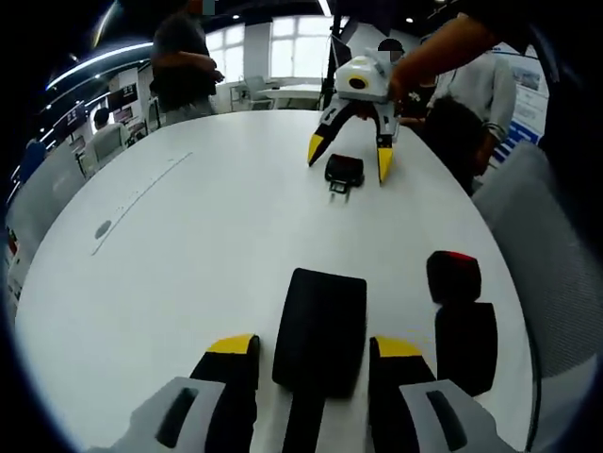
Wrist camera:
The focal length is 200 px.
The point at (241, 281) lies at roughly 0.158 meters from the camera.
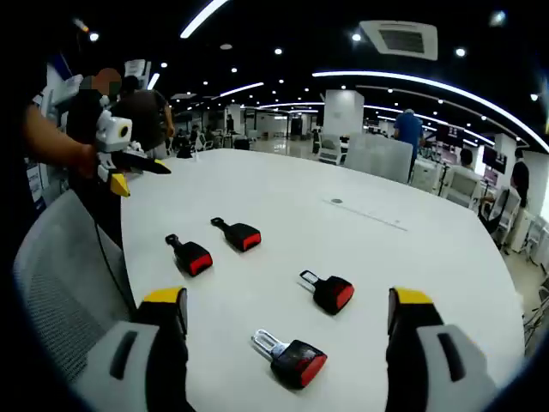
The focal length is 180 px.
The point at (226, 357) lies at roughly 0.152 meters from the camera.
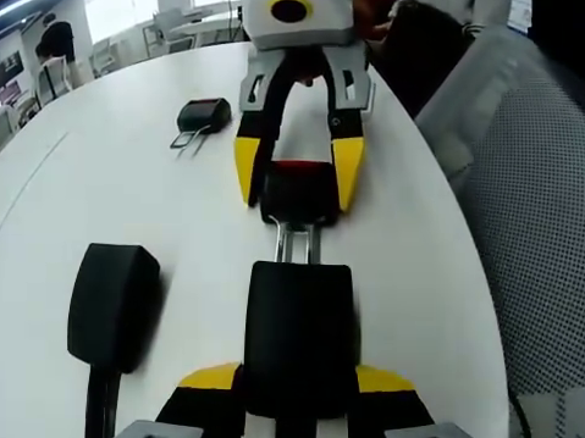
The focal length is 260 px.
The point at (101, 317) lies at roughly 0.103 meters from the camera.
